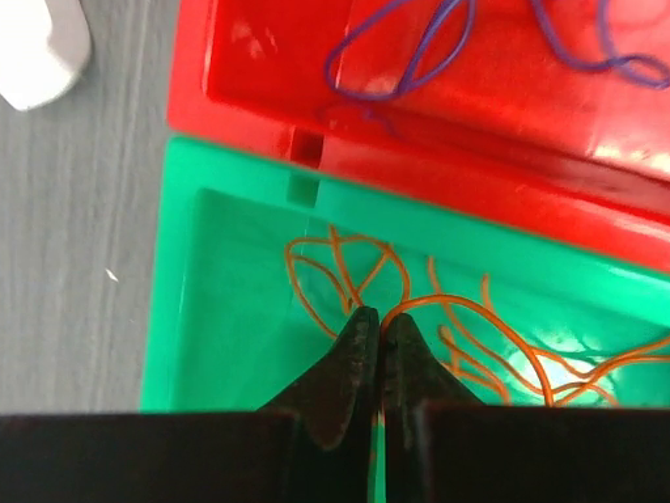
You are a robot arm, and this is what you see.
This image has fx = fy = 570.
Prompt: How far into the scene is point (225, 108), counting from the camera in millimetres? Number only.
Response: 125

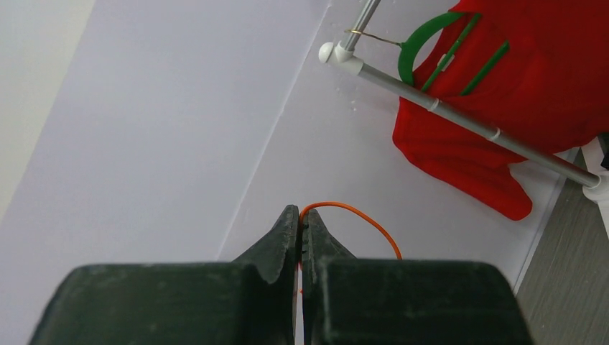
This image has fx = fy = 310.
Prompt: How far into the scene is point (311, 123), counting from the camera in millimetres? Number only.
Response: 577

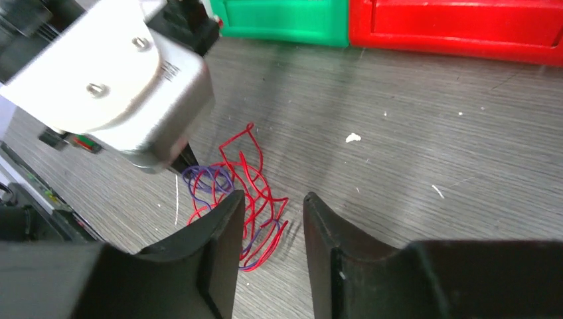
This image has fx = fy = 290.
Prompt: How far into the scene is point (378, 234), counting from the camera in millimetres? Number only.
Response: 186

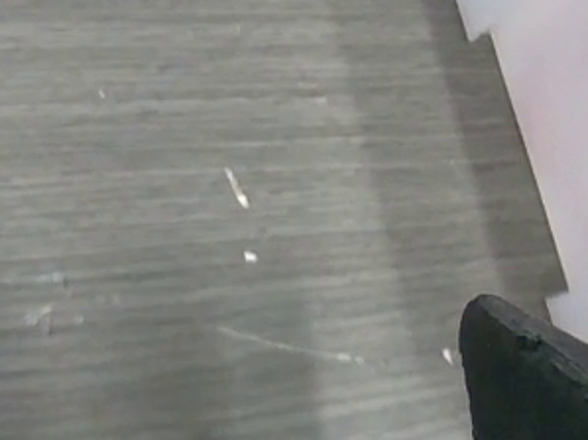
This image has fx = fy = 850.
Prompt: How far into the scene is point (563, 299), counting from the camera in millimetres? Number only.
Response: 227

